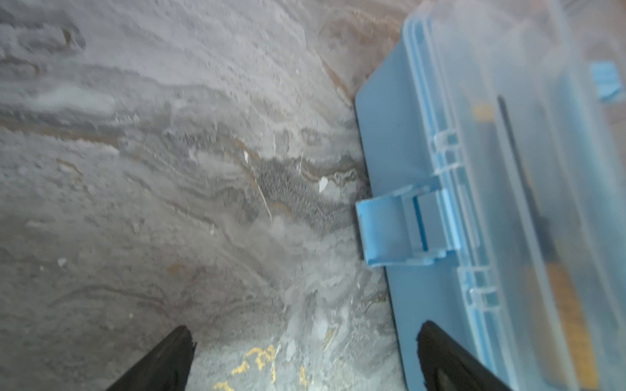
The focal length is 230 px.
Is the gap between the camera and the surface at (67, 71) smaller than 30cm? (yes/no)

Yes.

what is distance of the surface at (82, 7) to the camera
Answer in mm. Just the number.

144

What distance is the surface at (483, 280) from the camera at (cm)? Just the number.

13.1

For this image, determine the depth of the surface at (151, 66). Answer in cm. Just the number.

15.4

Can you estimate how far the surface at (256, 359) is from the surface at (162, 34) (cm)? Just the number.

21.1

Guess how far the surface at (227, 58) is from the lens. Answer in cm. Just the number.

17.9

